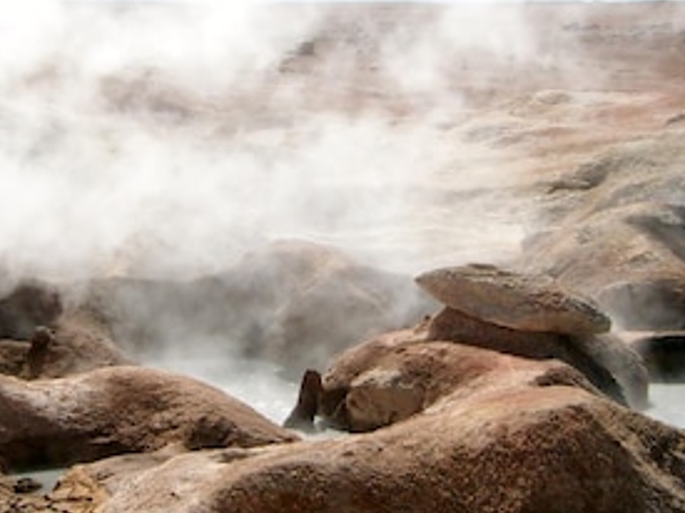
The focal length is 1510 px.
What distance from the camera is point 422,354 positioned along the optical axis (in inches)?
856

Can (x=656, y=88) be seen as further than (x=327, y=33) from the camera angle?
No

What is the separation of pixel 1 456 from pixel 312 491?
20.3 feet

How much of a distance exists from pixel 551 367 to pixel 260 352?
8.85 m

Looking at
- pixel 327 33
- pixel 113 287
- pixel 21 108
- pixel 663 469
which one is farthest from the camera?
pixel 327 33

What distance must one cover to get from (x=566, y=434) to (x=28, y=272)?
12.4 m

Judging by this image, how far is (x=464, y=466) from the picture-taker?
16.0 m

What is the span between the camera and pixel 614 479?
16.0 meters

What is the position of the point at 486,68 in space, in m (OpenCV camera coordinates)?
(6.61, -8.61, 69.26)

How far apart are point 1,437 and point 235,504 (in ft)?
19.3

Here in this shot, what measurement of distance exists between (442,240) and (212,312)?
762 cm

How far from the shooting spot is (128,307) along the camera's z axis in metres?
26.4

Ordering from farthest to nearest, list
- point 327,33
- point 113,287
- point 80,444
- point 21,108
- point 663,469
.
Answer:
point 327,33
point 21,108
point 113,287
point 80,444
point 663,469

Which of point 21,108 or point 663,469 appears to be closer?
point 663,469

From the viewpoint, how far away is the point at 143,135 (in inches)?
1476

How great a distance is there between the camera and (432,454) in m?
16.3

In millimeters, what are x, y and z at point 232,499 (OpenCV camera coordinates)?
(-1145, 2533, 15840)

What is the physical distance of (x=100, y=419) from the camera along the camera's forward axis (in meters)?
21.0

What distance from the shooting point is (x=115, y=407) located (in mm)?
21157

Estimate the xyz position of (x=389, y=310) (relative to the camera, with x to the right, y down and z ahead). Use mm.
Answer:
(840, 951, 26968)

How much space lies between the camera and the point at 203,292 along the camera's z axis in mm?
27544

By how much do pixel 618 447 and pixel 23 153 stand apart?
17.6 metres
